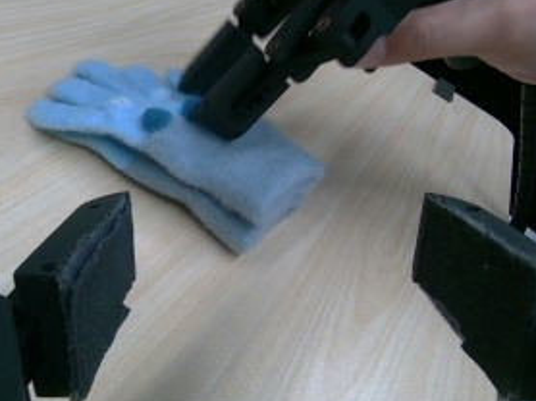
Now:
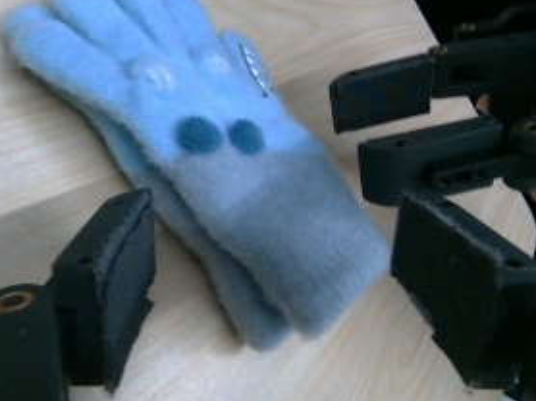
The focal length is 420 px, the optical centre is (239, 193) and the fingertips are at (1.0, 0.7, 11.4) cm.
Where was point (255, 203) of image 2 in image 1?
[206, 151]
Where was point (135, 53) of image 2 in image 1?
[104, 99]
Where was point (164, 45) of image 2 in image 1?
[125, 92]
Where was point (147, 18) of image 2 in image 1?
[109, 82]
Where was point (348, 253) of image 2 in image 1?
[277, 167]
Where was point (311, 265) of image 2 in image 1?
[248, 177]
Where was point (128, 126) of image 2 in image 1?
[110, 132]
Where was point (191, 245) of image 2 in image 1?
[174, 200]
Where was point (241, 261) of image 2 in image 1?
[203, 188]
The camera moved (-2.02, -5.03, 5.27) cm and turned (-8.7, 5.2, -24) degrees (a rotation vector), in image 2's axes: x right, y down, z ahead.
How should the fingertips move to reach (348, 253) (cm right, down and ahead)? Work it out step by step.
Match in image 1: (277, 167)
Lens distortion: small
Without the rotation = (277, 167) rotated by (8.7, -5.2, 24) degrees = (261, 114)
Parallax in y = 114 - 253 = -139 px
Pixels from centre = 114 - 193 = -79 px
Depth = (focal length * move down - pixels from centre * move ahead) / parallax = (420 * (-5.03) - (-79) * 5.27) / (-139) = (-2112.6 - (-416.33)) / (-139) = -1696.27 / (-139) = 12.2 cm
Right of the camera = (x - centre x) * depth / focal length = (348 - 239) * 12.2 / 420 = 3.2 cm
Down from the camera = (y - centre y) * depth / focal length = (253 - 193) * 12.2 / 420 = 1.7 cm
From the fingertips = (right, down, depth) - fingertips = (3.2, 1.7, 12.2) - (1.0, 0.7, 11.4) = (2.2, 1.0, 0.8) cm
Between the fingers? maybe
